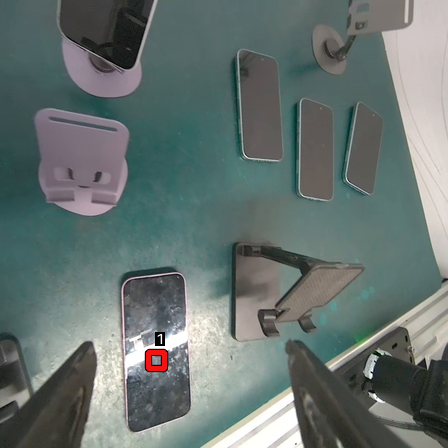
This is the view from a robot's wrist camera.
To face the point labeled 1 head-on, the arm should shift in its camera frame down.
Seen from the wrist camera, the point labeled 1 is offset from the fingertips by 38 mm left.
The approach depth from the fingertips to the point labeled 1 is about 115 mm.
